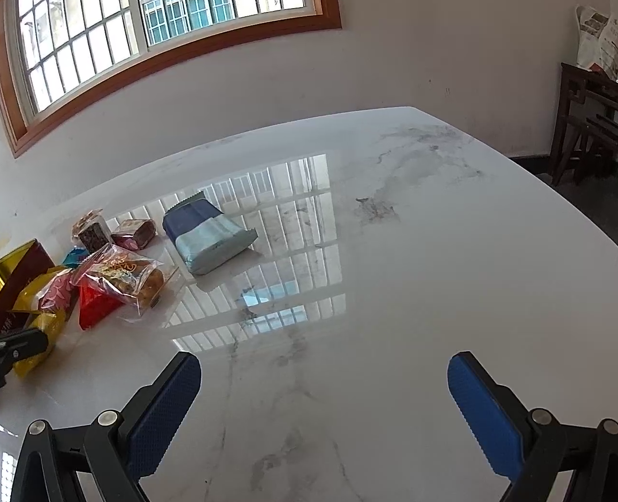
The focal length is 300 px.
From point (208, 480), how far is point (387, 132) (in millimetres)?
471

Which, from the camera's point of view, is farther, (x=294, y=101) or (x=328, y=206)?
(x=294, y=101)

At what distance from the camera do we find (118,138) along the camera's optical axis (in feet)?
3.140

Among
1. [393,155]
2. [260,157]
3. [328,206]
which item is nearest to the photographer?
[328,206]

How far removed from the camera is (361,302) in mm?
181

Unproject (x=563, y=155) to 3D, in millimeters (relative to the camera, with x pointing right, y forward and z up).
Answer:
(1584, 1275, 637)

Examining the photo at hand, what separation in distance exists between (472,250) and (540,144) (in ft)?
6.239

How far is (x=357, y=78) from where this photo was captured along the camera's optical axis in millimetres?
1044

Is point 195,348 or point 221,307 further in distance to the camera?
point 221,307

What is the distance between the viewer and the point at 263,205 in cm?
29.8

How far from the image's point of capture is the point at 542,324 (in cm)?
13.9

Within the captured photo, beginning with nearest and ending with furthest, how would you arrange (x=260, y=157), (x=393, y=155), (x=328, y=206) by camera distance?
1. (x=328, y=206)
2. (x=393, y=155)
3. (x=260, y=157)

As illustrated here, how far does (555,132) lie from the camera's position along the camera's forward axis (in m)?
1.300

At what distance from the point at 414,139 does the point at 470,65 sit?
3.755 feet

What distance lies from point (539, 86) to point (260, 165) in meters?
1.772

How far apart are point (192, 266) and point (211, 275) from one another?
1.7 cm

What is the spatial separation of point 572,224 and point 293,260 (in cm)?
27.0

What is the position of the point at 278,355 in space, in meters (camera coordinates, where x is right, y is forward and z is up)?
(-0.018, 0.161, -0.059)

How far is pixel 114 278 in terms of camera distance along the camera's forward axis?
0.666 feet

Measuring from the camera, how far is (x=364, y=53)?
38.62 inches

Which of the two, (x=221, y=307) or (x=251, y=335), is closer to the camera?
(x=251, y=335)

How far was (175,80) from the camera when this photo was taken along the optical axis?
0.901m

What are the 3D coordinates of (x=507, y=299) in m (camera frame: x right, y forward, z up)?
(0.129, 0.159, -0.030)
